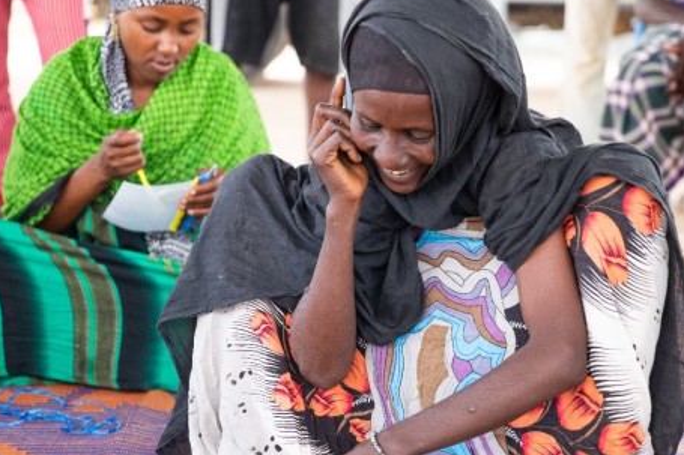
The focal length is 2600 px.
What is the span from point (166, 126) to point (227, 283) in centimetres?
200

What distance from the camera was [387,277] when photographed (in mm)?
5042

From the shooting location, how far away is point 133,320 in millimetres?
7047

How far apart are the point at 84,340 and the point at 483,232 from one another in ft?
7.64

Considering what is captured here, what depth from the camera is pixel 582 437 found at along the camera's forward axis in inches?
187

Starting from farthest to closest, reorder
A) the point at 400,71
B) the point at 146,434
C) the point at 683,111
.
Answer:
1. the point at 683,111
2. the point at 146,434
3. the point at 400,71

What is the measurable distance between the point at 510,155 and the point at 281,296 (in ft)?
2.01

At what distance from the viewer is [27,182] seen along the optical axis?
23.4ft

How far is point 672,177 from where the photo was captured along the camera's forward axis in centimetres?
1005

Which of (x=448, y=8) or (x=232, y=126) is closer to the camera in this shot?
(x=448, y=8)

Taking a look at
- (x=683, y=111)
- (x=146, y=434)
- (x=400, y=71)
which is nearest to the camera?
(x=400, y=71)

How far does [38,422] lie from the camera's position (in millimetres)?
6463

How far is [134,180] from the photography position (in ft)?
23.1

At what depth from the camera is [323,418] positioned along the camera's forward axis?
5.12 m

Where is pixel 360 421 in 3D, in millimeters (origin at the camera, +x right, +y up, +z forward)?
(35, -382, 5122)

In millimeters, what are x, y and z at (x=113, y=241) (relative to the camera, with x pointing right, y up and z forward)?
(-630, -37, 7182)

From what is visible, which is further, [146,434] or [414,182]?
[146,434]

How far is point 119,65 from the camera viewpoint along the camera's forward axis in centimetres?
722

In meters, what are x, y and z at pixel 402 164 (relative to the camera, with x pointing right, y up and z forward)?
(0.11, 0.11, 4.64)

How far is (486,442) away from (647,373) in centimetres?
33

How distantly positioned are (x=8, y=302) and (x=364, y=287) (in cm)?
218

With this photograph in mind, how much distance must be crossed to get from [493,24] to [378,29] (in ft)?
0.71
